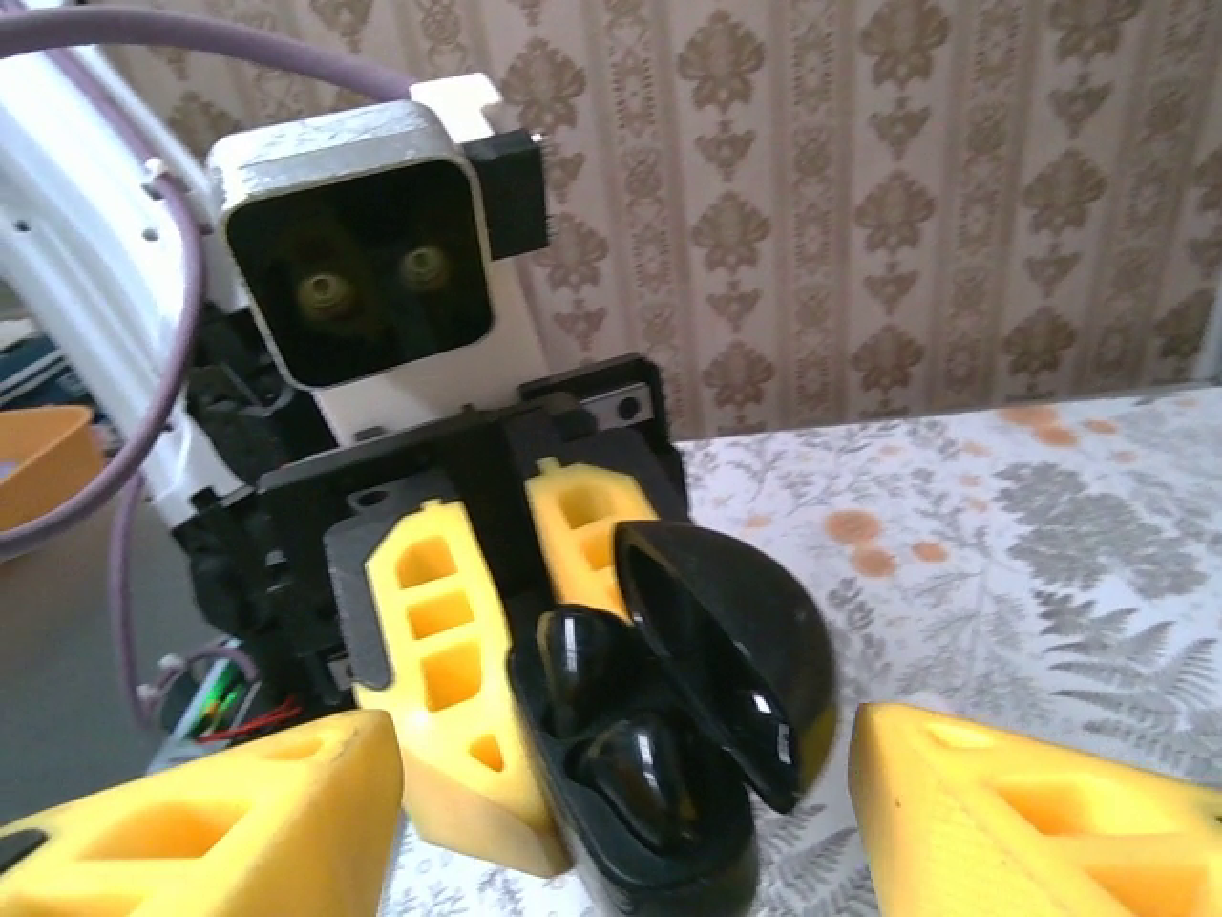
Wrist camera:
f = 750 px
Prompt: A scanner reads this picture one horizontal line at a time, beginning with the bottom line. Which of the earbud seen at <634, 763> or the lid does it reach first?
Response: the earbud

Prompt: Compared with the lid, is the earbud seen at <634, 763> the object that calls for a narrower grip from the robot hand?
Response: yes

Prompt: If a report wrongly lists one of the lid or the earbud seen at <634, 763> as the larger, which one does it list?
Response: the earbud

